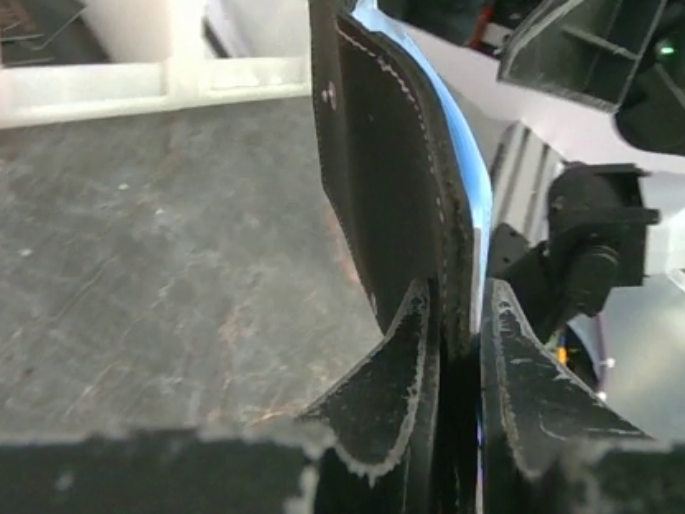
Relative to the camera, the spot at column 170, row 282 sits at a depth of 41.5 cm.
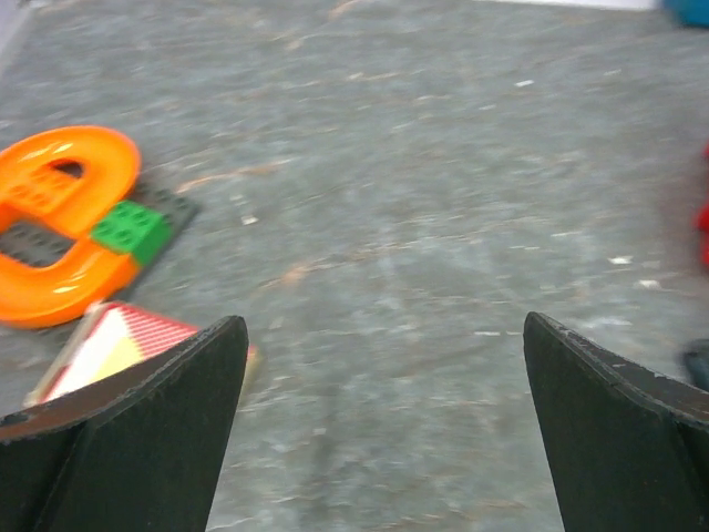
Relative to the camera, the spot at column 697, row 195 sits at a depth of 36.2 cm.
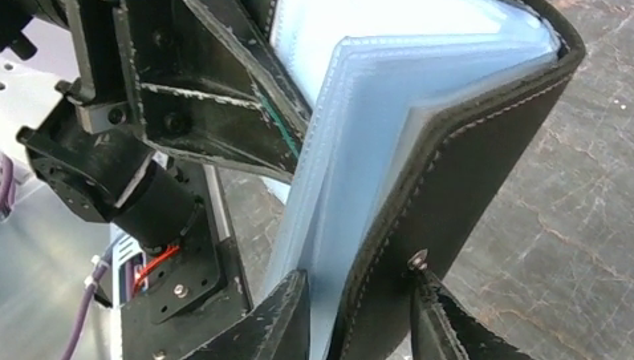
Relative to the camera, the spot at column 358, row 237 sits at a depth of 13.1 cm.
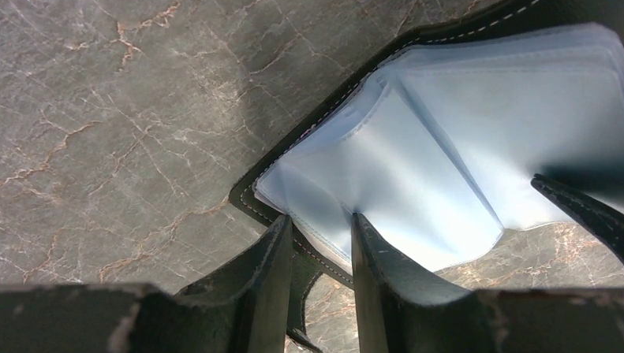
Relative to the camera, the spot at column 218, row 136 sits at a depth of 13.4 cm.
